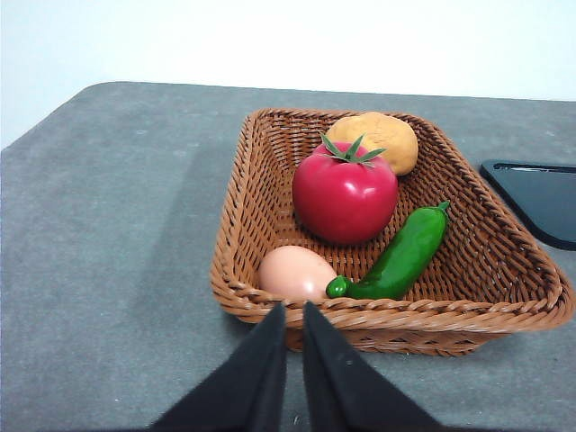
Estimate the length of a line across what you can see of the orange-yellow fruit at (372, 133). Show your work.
Physical span ≈ 8.1 cm
Edges: (342, 118), (417, 156)
Span in the image = √((417 − 342)² + (156 − 118)²) = 84 px
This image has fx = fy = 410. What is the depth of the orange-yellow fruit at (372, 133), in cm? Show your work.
Depth = focal length × physical span ÷ span in the image = 410 × 8.1 ÷ 84 = 39.5 cm
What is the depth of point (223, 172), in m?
0.447
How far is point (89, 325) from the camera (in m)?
0.263
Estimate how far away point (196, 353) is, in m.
0.249
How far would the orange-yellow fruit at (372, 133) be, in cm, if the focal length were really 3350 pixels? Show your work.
Depth = focal length × physical span ÷ span in the image = 3350 × 8.1 ÷ 84 = 323.0 cm
